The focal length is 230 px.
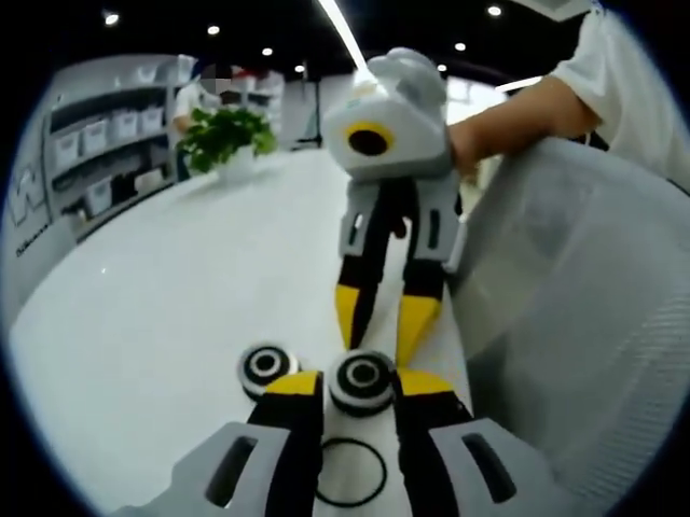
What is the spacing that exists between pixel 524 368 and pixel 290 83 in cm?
560.2

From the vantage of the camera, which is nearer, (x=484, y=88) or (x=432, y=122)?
(x=432, y=122)

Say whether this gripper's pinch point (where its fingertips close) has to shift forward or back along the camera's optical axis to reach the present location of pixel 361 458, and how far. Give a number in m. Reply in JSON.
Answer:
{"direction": "back", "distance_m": 0.021}

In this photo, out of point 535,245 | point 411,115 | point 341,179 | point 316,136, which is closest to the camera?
point 411,115

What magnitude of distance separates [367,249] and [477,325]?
0.134 meters

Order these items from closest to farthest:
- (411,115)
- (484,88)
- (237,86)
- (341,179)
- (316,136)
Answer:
(411,115) < (341,179) < (316,136) < (237,86) < (484,88)

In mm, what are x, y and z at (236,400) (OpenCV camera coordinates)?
(-79, 93, 121)

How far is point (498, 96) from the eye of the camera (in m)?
3.250

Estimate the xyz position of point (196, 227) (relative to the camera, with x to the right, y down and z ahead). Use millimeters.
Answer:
(-306, -71, 371)

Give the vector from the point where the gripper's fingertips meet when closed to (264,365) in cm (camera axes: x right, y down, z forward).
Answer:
(-5.9, 0.6, 1.2)

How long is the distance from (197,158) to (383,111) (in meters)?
0.784

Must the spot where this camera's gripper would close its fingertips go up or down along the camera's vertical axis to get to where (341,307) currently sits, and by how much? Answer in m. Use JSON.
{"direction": "up", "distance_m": 0.028}

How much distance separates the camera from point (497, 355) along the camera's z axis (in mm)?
153

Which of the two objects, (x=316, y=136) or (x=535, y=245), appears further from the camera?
(x=316, y=136)

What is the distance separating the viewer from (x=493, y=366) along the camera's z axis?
15.1cm

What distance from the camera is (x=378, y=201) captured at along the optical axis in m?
0.161

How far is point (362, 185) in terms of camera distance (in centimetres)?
17.0

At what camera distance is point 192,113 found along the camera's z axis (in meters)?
0.485

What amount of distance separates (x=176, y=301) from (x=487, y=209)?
366mm

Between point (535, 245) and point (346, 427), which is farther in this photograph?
point (535, 245)

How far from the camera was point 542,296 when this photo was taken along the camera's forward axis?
0.134 metres

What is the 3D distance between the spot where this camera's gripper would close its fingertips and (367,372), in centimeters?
1.4

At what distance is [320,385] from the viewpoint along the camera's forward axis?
3.74 inches

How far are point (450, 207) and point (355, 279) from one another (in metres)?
0.079

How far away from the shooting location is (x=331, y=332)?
0.584ft

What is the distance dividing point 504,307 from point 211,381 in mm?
248

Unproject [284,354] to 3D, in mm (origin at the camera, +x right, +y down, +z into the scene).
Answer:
(-44, 59, 136)
